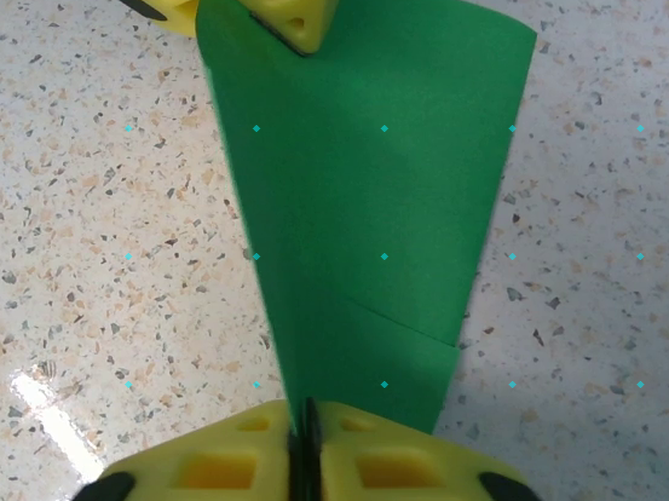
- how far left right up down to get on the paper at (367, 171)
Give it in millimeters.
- 18 mm right, then 33 mm up
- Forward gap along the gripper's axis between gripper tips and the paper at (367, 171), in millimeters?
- Approx. 59 mm
